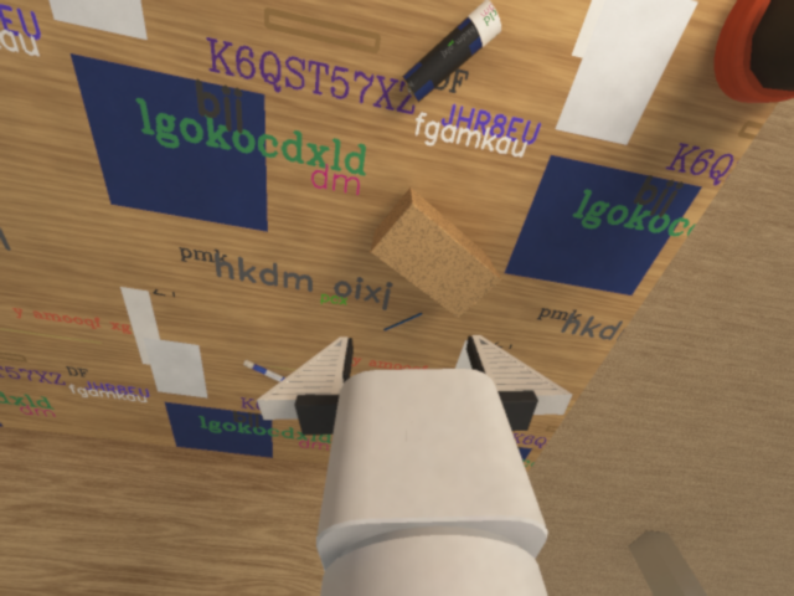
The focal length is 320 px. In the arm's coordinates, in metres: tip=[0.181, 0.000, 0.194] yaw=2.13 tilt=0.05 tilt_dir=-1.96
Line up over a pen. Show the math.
Pen: pixel (263, 370)
Where the gripper would land: (406, 264)
Gap right in the image ≈ -0.173 m
Gap up in the image ≈ -0.165 m
Image right, in the arm's axes = (cos(yaw), sin(yaw)) = (cos(2.13), sin(2.13)) = (-0.531, 0.848)
Image up, in the arm's axes = (-sin(yaw), cos(yaw)) = (-0.848, -0.531)
Move = gap right × image right + gap up × image up = -0.173 × (-0.531, 0.848) + (-0.165) × (-0.848, -0.531) = (0.232, -0.059) m
New position = tip + move = (0.181, 0.000) + (0.232, -0.059) = (0.413, -0.059) m
Distance to move = √(0.232² + (-0.059)²) = 0.239 m
Lined up already (within 0.02 m)? 0.239 ≥ 0.02, so no
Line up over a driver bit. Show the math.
Driver bit: pixel (403, 322)
Where the gripper would land: (406, 264)
Gap right in the image ≈ -0.001 m
Gap up in the image ≈ -0.095 m
Image right, in the arm's axes = (cos(yaw), sin(yaw)) = (cos(2.13), sin(2.13)) = (-0.531, 0.848)
Image up, in the arm's axes = (-sin(yaw), cos(yaw)) = (-0.848, -0.531)
Move = gap right × image right + gap up × image up = -0.001 × (-0.531, 0.848) + (-0.095) × (-0.848, -0.531) = (0.081, 0.050) m
New position = tip + move = (0.181, 0.000) + (0.081, 0.050) = (0.262, 0.050) m
Distance to move = √(0.081² + 0.050²) = 0.095 m
Lined up already (within 0.02 m)? 0.095 ≥ 0.02, so no
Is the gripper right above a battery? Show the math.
Battery: pixel (453, 51)
Where the gripper would land: (406, 264)
Gap right in the image ≈ 0.031 m
Gap up in the image ≈ 0.144 m
Image right, in the arm's axes = (cos(yaw), sin(yaw)) = (cos(2.13), sin(2.13)) = (-0.531, 0.848)
Image up, in the arm's axes = (-sin(yaw), cos(yaw)) = (-0.848, -0.531)
Move = gap right × image right + gap up × image up = 0.031 × (-0.531, 0.848) + 0.144 × (-0.848, -0.531) = (-0.139, -0.050) m
New position = tip + move = (0.181, 0.000) + (-0.139, -0.050) = (0.042, -0.050) m
Distance to move = √((-0.139)² + (-0.050)²) = 0.148 m
Lined up (within 0.02 m)? 0.148 ≥ 0.02, so no
